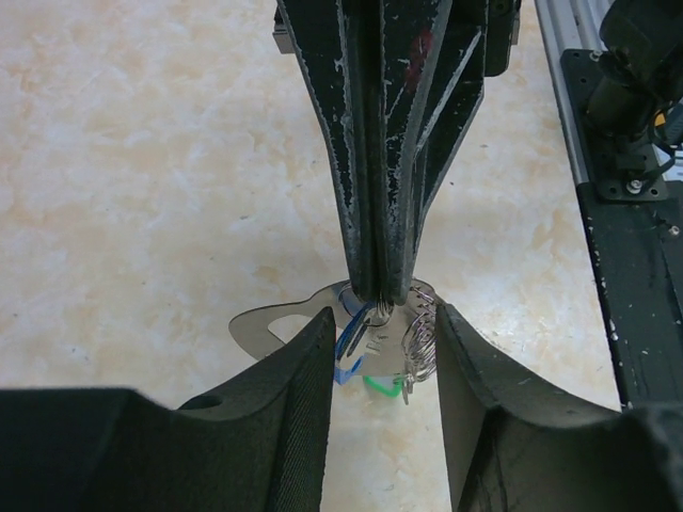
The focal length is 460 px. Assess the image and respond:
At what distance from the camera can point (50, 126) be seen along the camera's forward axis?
1.474 feet

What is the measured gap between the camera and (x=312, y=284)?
0.377 m

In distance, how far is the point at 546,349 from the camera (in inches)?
13.82

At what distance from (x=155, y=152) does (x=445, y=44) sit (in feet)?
1.221

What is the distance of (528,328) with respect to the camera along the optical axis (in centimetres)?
35.9

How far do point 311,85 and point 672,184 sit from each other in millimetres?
450

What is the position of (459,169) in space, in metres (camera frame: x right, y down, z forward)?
(0.112, -0.082, 0.428)

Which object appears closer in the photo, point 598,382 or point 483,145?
point 598,382

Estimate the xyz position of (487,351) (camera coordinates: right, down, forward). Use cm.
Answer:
(3.4, 2.2, 10.3)

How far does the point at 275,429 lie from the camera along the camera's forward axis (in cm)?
6.9

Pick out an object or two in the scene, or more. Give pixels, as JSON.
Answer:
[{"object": "green-tagged key", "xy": [386, 387]}, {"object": "blue-tagged key", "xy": [349, 357]}, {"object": "keyring", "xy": [419, 341]}]

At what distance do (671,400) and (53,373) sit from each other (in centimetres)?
46.0

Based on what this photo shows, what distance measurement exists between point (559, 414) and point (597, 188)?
410 mm

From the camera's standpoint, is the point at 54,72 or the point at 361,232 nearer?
the point at 361,232

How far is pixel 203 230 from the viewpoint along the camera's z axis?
39.9cm

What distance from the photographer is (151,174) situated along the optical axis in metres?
0.425

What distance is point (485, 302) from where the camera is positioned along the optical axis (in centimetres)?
36.9

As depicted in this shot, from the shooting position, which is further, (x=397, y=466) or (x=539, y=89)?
(x=539, y=89)
